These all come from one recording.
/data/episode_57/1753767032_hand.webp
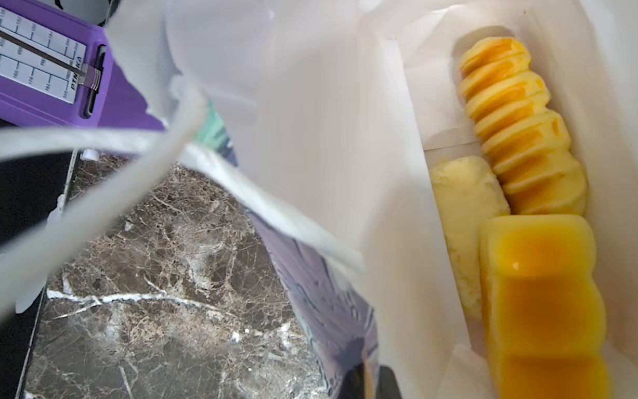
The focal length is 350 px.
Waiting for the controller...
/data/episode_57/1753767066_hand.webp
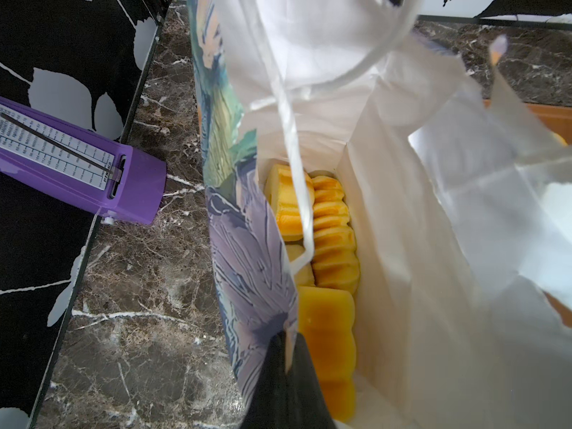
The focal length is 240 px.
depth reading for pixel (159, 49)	41.7 cm
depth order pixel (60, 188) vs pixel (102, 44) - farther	Pixel (102, 44)
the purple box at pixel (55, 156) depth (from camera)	23.7 cm
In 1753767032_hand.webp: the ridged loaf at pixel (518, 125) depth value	20.3 cm
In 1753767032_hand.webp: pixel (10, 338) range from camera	40.2 cm
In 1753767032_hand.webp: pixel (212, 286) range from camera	32.6 cm
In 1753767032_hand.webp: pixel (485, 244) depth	18.7 cm
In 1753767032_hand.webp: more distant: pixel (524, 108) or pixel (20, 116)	Pixel (20, 116)
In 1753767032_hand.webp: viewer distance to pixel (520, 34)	22.4 cm
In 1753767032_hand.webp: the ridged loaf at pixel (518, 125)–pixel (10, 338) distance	50.7 cm
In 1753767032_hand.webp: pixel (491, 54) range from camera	21.6 cm
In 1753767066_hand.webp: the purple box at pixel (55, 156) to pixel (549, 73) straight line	65.3 cm
